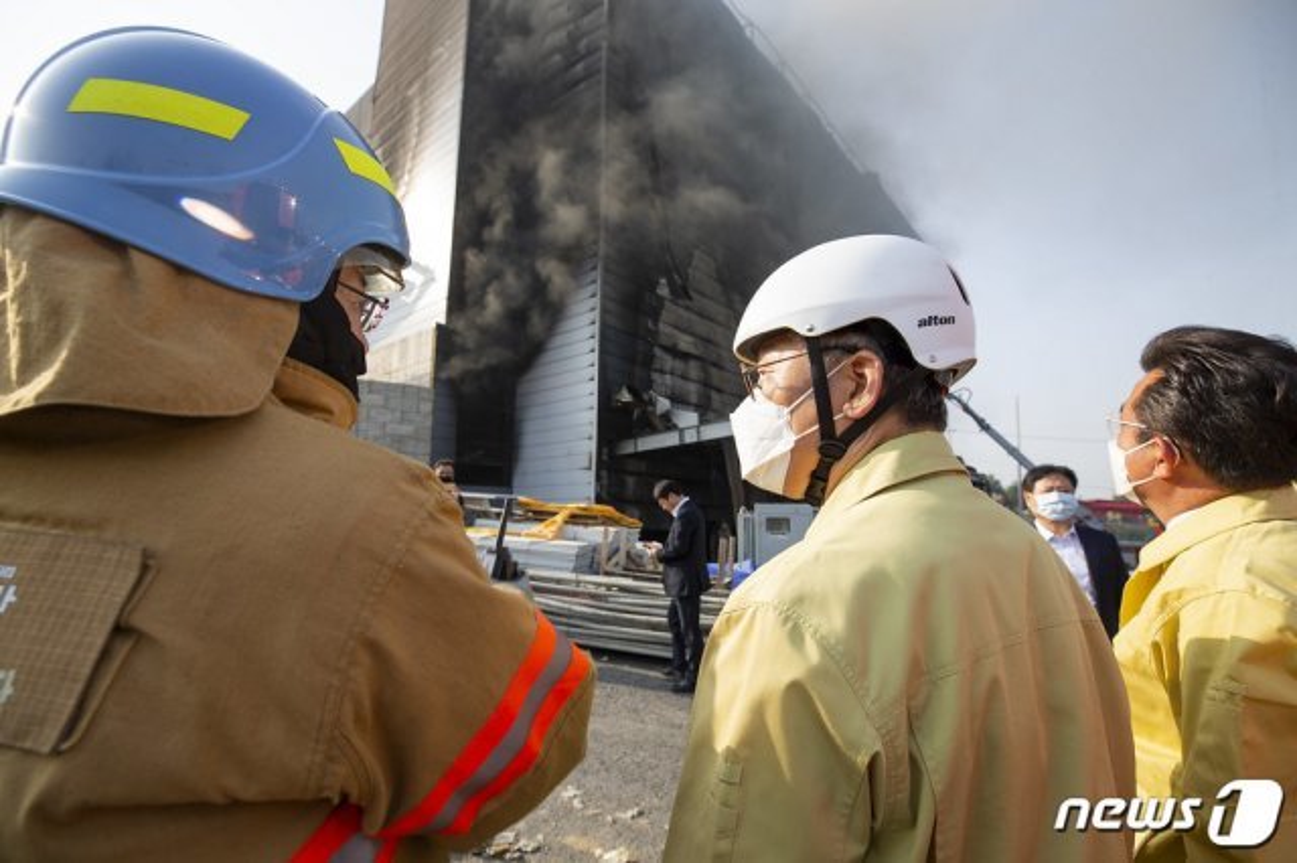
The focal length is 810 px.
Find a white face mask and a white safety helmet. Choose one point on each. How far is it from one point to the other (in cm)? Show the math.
White face mask: pixel (769, 438), depth ≈ 93.3 cm
White safety helmet: pixel (864, 296), depth ≈ 84.4 cm
Offset in the image plane ≈ 17.2 cm
Depth offset = 93.3 - 84.4 = 8.9 cm
Straight-line distance = sqrt(offset in the image plane^2 + depth offset^2) = sqrt(17.2^2 + 8.9^2) = 19.4 cm
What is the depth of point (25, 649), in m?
0.478
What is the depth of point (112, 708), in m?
0.469
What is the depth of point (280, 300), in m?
0.601
